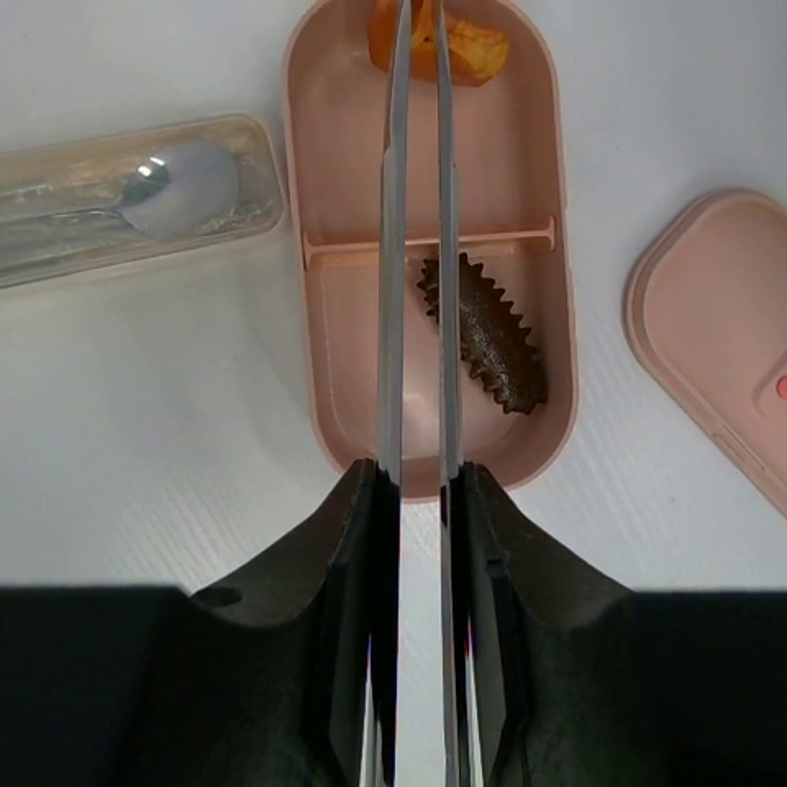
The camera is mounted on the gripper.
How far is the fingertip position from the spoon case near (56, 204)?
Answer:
190 mm
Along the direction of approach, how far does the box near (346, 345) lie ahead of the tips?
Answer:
107 mm
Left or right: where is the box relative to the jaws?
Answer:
left
